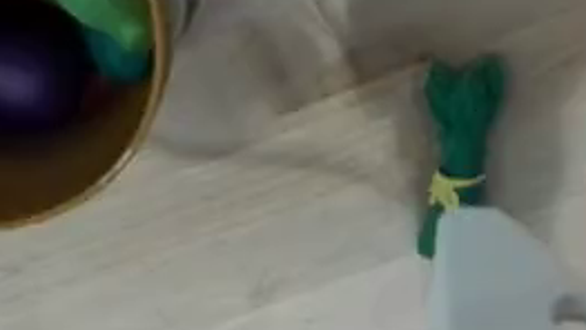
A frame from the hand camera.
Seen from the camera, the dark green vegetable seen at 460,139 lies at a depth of 34.8 centimetres.
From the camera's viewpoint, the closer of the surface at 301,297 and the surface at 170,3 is the surface at 170,3.
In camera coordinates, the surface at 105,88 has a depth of 35.1 centimetres.
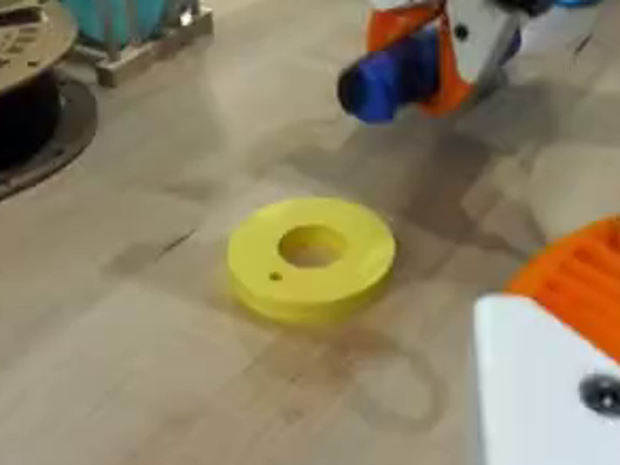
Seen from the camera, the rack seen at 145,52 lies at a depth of 61.8 centimetres.
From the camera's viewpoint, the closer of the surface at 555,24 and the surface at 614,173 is the surface at 614,173.
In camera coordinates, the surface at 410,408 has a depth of 35.2 centimetres.
